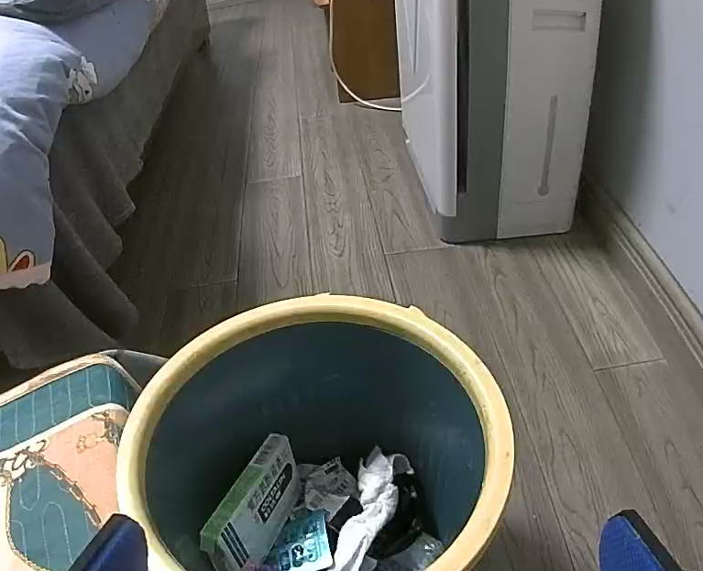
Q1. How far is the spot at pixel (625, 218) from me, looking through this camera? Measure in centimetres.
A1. It's roughly 81.1 centimetres from the lens.

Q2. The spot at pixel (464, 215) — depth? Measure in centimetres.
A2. Roughly 87.8 centimetres from the viewpoint.

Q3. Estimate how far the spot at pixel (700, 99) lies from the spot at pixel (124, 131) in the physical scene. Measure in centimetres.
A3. Around 88.3 centimetres, point to point.

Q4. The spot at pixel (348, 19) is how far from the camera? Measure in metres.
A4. Close to 1.247 metres.

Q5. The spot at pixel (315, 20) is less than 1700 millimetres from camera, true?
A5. no

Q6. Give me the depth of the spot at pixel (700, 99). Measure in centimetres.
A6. Around 57.0 centimetres.

